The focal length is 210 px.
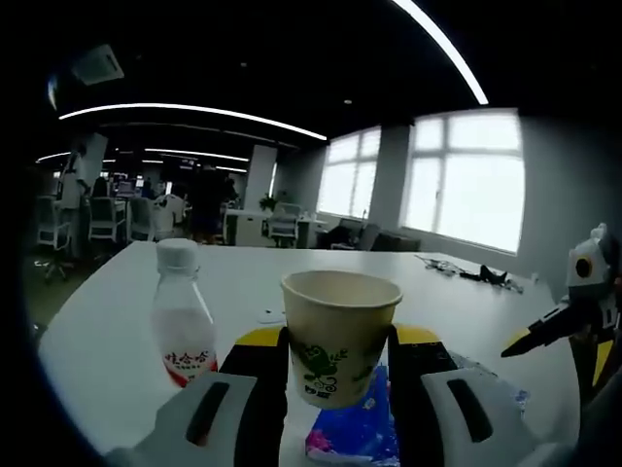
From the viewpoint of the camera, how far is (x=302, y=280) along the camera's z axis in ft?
0.42

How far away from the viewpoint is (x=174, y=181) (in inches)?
84.33

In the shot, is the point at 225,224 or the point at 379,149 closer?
the point at 225,224

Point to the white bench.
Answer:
(125, 321)

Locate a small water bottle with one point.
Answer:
(182, 329)

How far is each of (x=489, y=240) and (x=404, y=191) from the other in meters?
1.41

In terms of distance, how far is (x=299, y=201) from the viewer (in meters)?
5.37

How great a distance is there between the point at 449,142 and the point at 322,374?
299.0 cm

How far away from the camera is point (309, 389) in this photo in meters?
0.10

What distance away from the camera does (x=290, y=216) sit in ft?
10.65

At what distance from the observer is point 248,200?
17.035ft

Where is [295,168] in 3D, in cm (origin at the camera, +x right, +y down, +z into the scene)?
(-105.0, -208.5, 567.0)

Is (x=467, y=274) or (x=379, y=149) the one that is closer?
(x=467, y=274)

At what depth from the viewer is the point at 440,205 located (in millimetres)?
2378

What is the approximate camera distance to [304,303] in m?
0.09

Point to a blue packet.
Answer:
[355, 433]

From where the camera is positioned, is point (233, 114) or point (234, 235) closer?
point (234, 235)

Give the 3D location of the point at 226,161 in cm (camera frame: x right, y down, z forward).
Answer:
(-303.9, -227.2, 508.3)

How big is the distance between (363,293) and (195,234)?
253.5 centimetres

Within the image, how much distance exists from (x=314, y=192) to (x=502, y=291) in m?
4.54
